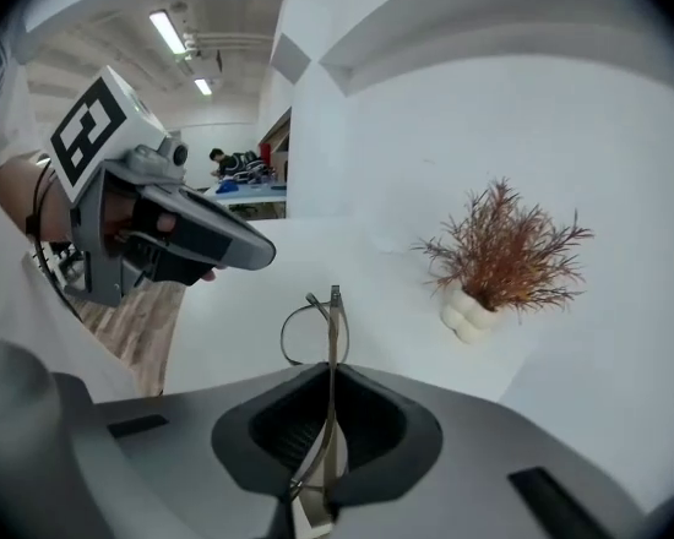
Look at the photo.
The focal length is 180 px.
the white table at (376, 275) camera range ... 449 mm
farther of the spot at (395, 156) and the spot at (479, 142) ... the spot at (395, 156)
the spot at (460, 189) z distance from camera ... 367 mm
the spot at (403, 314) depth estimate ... 340 mm
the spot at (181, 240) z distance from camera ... 99 mm
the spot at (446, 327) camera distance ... 315 mm
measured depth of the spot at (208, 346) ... 233 mm
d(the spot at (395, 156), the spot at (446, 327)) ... 526 mm
